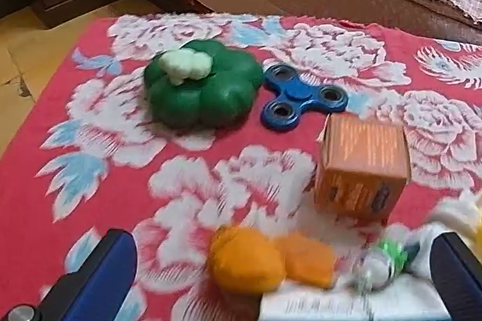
To bring the green pumpkin toy located at (206, 83) into the middle of the view after focusing on the blue fidget spinner located at (294, 98), should I tell the operator to pan right or left?
left
After rotating the image 180 degrees, does the blue fidget spinner located at (294, 98) appear to the left of the green pumpkin toy located at (206, 83)?
yes
